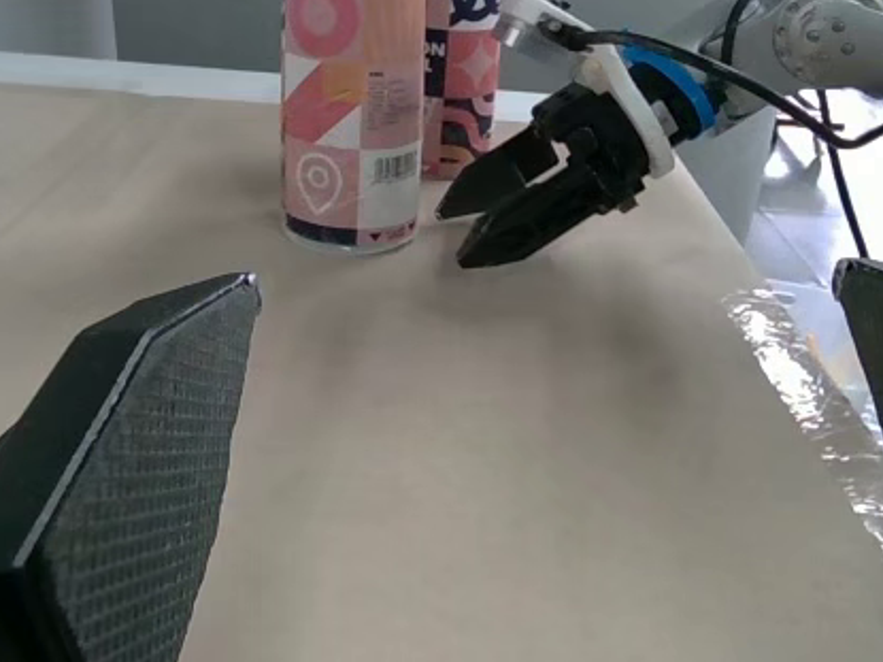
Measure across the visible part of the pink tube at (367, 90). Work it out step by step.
Physical span ≈ 6.7 cm
Opposite edges: (280, 89), (421, 91)
Apparent span = √((421 − 280)² + (91 − 89)²) = 141 px
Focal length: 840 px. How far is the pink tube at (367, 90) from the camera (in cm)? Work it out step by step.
Depth = focal length × physical span / apparent span = 840 × 6.7 / 141 = 39.9 cm
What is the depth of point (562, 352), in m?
0.352
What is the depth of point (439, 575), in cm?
23.8
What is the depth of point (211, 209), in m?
0.439
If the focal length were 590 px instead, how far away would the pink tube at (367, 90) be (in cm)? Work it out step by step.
Depth = focal length × physical span / apparent span = 590 × 6.7 / 141 = 28.0 cm
